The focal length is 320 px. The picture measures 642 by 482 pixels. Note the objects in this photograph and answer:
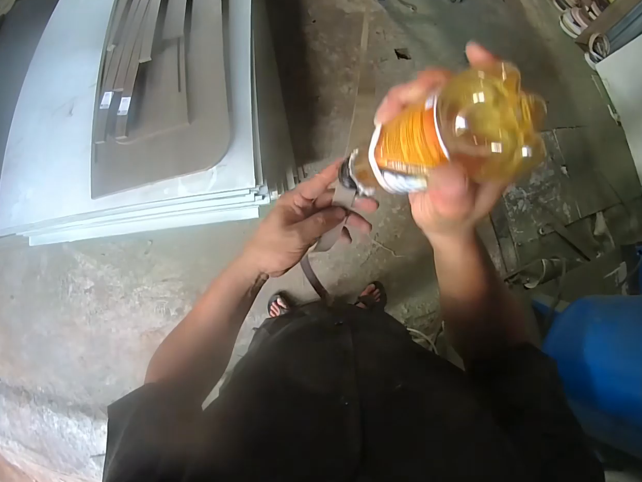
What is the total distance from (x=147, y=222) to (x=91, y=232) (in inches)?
10.81

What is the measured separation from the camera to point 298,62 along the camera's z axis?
153.0 cm

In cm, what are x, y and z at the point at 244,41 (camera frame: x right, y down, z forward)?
(-26.1, -66.6, 88.8)

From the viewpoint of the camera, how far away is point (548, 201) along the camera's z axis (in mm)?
1510

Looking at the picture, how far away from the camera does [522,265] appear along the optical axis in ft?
4.70

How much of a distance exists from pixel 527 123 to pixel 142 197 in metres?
0.96

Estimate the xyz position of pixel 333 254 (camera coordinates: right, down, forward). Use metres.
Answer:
(0.058, 0.064, 1.471)

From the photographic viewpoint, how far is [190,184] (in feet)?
2.75

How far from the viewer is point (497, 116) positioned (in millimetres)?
110

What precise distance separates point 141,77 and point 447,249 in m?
1.04

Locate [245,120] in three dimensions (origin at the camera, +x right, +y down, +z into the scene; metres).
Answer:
(-0.223, -0.350, 0.864)

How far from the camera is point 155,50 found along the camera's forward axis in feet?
2.64

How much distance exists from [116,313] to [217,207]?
108.6 centimetres

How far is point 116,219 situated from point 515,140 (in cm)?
105.2

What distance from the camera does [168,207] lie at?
0.85 m

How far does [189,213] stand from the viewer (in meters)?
0.87

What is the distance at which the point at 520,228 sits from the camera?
1.47 meters
